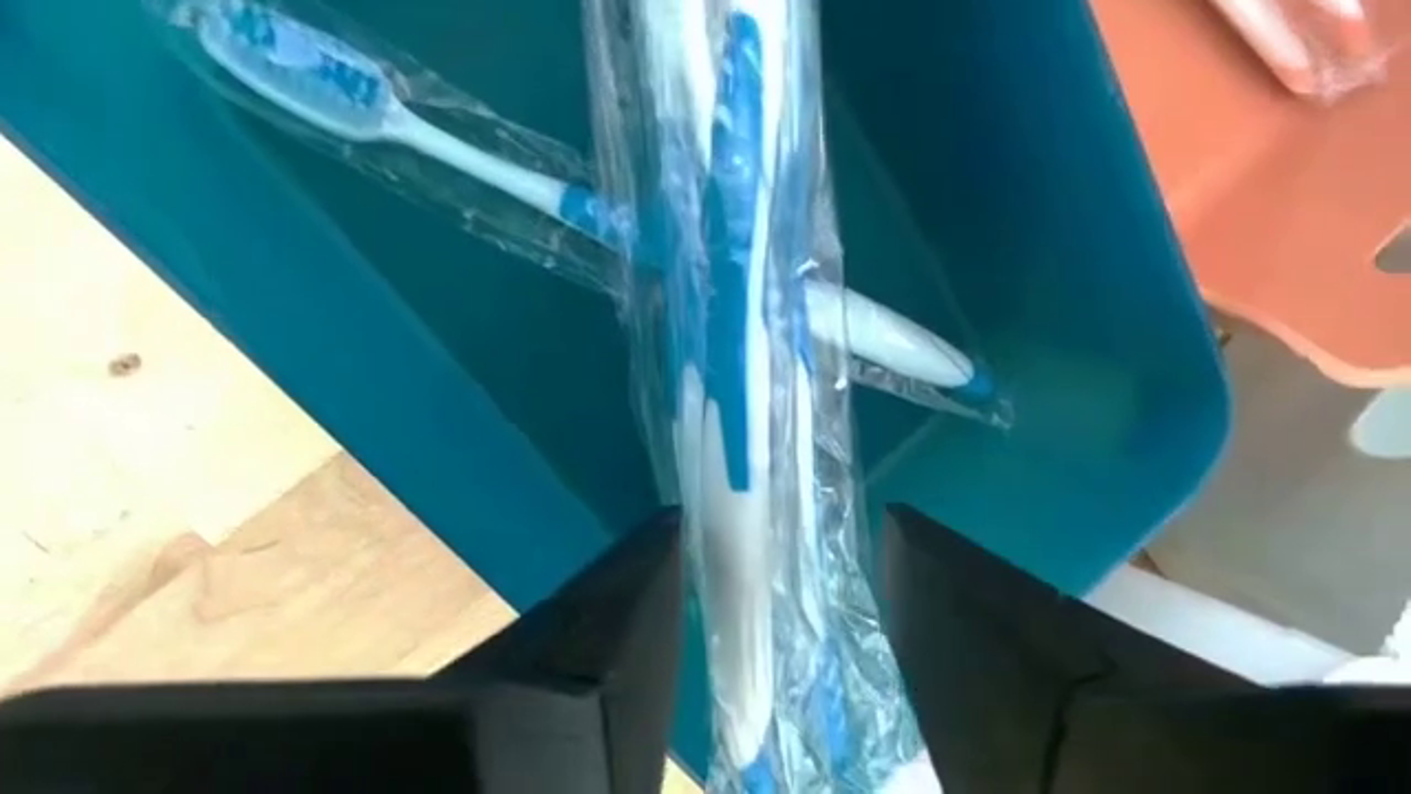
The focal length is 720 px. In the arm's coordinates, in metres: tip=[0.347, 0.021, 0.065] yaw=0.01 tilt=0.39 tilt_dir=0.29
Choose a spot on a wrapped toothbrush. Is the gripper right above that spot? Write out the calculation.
Wrapped toothbrush: at (750, 640)
Spot straight below the gripper: (777, 529)
Offset right in the picture ≈ -0.008 m
Offset up in the picture ≈ -0.013 m
Picture right, in the arm's axes = (cos(yaw), sin(yaw)) = (cos(0.01), sin(0.01)) = (1.000, 0.010)
Picture up, in the arm's axes = (-sin(yaw), cos(yaw)) = (-0.010, 1.000)
Move = offset right × picture right + offset up × picture up = -0.008 × (1.000, 0.010) + (-0.013) × (-0.010, 1.000) = (-0.008, -0.013) m
New position = tip + move = (0.347, 0.021) + (-0.008, -0.013) = (0.339, 0.008) m
Length of the move = √((-0.008)² + (-0.013)²) = 0.015 m
Lined up (within 0.02 m)? 0.015 < 0.02, so yes
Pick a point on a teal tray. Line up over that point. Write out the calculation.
Teal tray: at (331, 331)
Spot straight below the gripper: (777, 529)
Offset right in the picture ≈ -0.061 m
Offset up in the picture ≈ 0.030 m
Picture right, in the arm's axes = (cos(yaw), sin(yaw)) = (cos(0.01), sin(0.01)) = (1.000, 0.010)
Picture up, in the arm's axes = (-sin(yaw), cos(yaw)) = (-0.010, 1.000)
Move = offset right × picture right + offset up × picture up = -0.061 × (1.000, 0.010) + 0.030 × (-0.010, 1.000) = (-0.061, 0.029) m
New position = tip + move = (0.347, 0.021) + (-0.061, 0.029) = (0.286, 0.050) m
Length of the move = √((-0.061)² + 0.029²) = 0.068 m
Already lined up (within 0.02 m)? 0.068 ≥ 0.02, so no
